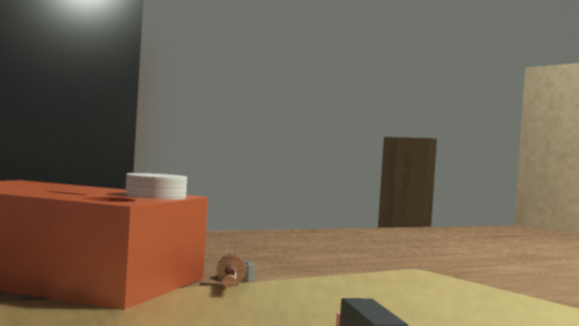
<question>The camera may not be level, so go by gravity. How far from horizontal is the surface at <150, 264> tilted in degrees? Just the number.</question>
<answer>90</answer>
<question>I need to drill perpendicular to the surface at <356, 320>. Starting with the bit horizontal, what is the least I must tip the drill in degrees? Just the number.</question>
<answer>1</answer>
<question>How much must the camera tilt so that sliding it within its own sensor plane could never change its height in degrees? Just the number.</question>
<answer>89</answer>
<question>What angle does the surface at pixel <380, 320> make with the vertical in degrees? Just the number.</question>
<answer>89</answer>
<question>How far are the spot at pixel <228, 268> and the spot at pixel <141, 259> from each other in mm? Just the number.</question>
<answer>82</answer>
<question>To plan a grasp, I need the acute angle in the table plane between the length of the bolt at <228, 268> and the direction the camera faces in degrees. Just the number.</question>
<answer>3</answer>
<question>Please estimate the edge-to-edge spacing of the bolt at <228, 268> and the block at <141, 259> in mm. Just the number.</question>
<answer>15</answer>
